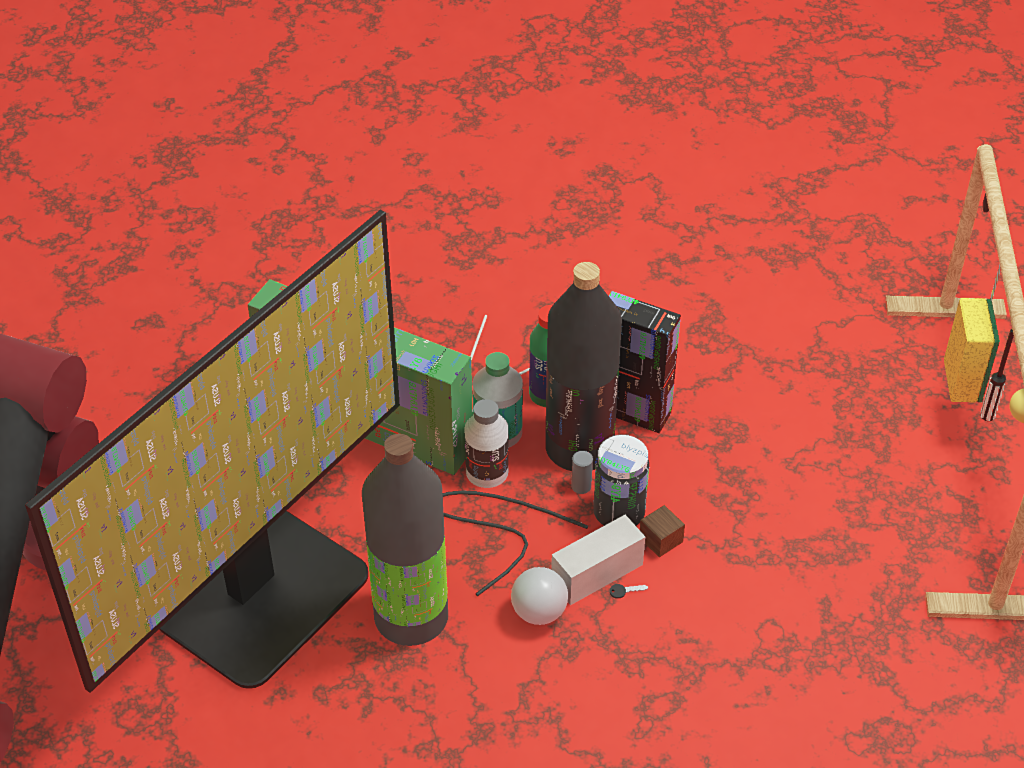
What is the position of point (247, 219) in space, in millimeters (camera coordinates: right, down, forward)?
(-380, -237, 2591)

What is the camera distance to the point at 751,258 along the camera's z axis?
2535 mm

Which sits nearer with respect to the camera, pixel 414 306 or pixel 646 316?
pixel 646 316

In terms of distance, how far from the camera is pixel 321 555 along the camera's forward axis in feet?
7.135

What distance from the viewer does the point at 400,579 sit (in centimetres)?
200.3

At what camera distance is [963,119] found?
2738 millimetres

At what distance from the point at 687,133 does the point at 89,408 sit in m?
0.984

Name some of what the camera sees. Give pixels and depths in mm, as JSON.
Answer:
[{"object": "cylinder", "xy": [582, 472], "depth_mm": 2217}, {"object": "screwdriver", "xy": [996, 386], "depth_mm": 2134}]

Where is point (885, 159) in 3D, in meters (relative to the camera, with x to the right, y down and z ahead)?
(0.555, -0.334, 2.676)

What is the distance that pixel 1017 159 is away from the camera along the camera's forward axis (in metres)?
2.676

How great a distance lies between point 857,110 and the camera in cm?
275.3

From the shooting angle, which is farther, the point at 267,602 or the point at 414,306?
the point at 414,306

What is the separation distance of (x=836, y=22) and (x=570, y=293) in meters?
1.044

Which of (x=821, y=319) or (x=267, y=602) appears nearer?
(x=267, y=602)

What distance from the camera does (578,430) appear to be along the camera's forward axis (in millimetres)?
2215

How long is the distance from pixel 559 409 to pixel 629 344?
0.120 meters

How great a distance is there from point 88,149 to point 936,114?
128.3 centimetres

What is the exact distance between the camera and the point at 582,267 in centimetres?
207.7
